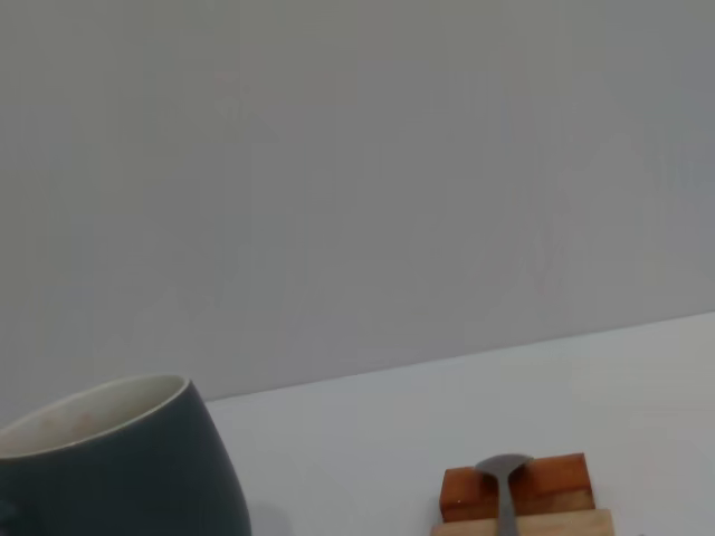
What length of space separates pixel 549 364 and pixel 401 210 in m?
0.148

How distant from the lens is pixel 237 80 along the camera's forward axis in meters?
0.475

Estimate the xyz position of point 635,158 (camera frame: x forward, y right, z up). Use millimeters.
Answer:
(463, 183, 76)

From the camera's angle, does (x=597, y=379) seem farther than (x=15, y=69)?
No

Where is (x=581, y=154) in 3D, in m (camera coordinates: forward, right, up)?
(0.466, 0.148, 0.079)

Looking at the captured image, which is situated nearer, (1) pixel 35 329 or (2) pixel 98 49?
(2) pixel 98 49

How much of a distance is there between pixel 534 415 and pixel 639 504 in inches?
4.17

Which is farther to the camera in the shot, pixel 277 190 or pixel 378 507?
pixel 277 190

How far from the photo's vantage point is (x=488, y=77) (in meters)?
0.457

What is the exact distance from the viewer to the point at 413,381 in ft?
1.591

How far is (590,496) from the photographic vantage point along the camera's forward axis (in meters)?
0.270

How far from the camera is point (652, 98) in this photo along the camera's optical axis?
452 mm

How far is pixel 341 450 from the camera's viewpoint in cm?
39.6

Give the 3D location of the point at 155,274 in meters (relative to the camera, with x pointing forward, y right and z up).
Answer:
(0.524, -0.162, -0.003)

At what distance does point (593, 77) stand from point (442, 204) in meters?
0.129

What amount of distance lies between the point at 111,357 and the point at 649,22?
464mm

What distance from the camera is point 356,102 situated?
47.1 cm

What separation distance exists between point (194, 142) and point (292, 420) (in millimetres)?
210

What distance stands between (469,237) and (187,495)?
0.295 m

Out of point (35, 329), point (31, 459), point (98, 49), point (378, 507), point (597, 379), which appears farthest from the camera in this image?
point (35, 329)

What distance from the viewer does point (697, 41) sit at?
1.441ft

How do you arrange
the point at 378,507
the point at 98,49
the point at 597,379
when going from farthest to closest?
the point at 98,49 > the point at 597,379 > the point at 378,507

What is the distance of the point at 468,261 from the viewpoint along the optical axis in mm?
495
